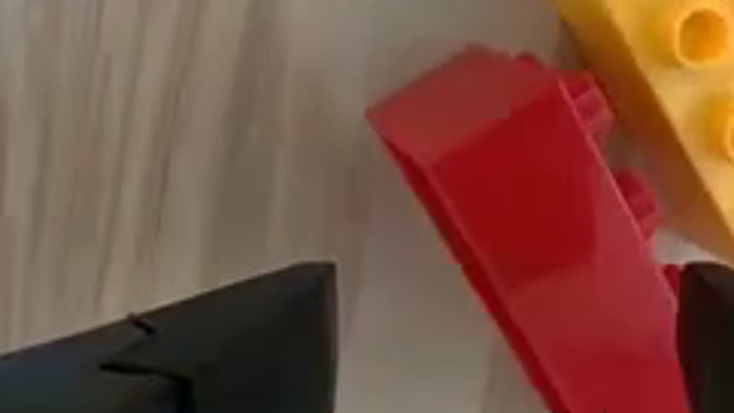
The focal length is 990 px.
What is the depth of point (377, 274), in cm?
14.4
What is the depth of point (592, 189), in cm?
12.1
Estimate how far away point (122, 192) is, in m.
0.131
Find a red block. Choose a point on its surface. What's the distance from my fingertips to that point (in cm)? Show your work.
Where the fingertips would meet: at (514, 312), depth ≈ 11.0 cm
Red block: at (541, 268), depth ≈ 12.1 cm
Ahead = object depth - fingertip depth = 12.1 - 11.0 = 1.1 cm
Right of the fingertips ≈ 0.4 cm
Down from the fingertips ≈ -0.3 cm
Straight-line distance = √(ahead² + right² + down²) = √(1.1² + 0.4² + (-0.3)²) = 1.2 cm
